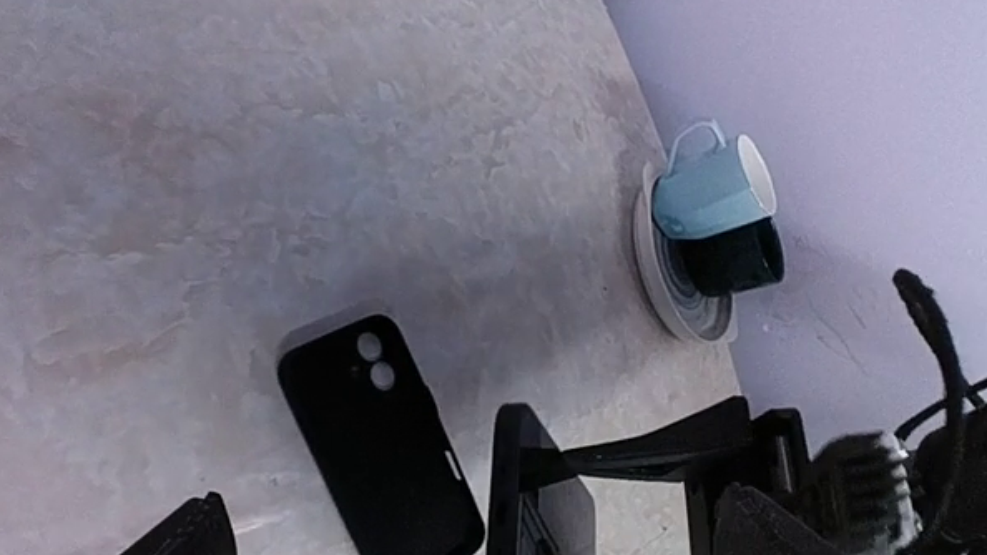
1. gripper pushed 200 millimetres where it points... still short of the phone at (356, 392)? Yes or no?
No
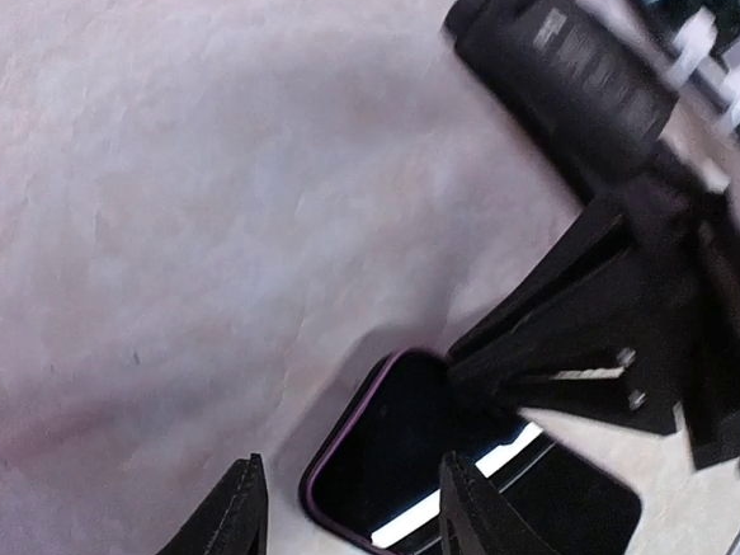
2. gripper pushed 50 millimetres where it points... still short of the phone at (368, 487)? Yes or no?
No
